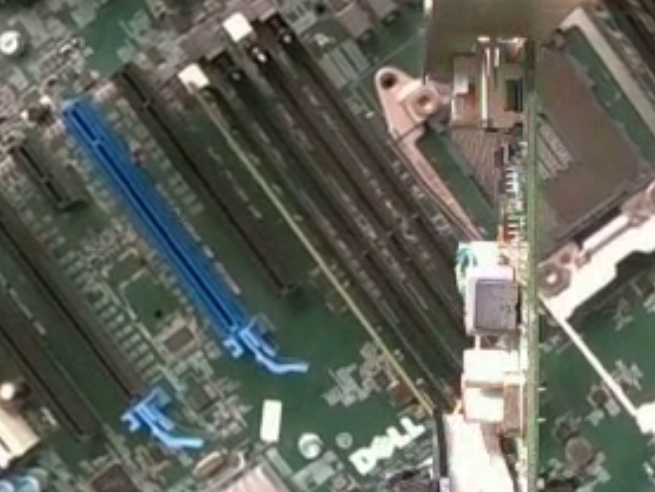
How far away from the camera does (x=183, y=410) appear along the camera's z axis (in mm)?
318

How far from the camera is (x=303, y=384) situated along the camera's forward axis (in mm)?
314

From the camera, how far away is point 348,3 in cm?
30.4

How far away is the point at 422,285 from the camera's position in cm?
30.5

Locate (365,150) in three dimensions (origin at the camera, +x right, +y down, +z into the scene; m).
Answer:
(0.013, -0.031, 0.303)

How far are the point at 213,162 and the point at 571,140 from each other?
117 mm

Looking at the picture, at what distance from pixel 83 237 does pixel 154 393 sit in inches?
2.22

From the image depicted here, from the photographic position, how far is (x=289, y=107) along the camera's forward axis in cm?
30.5

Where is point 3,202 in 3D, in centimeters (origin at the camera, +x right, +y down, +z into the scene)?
(-10.5, -1.4, 31.6)

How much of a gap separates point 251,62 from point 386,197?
0.202 feet

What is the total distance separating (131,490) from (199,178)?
0.11 metres

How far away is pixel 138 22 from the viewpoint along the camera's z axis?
1.020 ft

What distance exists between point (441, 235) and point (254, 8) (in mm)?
92

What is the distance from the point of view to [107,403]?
320mm

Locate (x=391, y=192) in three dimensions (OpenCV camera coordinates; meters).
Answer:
(0.021, -0.017, 0.305)

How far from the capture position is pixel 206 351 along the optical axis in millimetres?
316

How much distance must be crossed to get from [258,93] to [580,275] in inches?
4.70

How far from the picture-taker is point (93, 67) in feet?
1.03
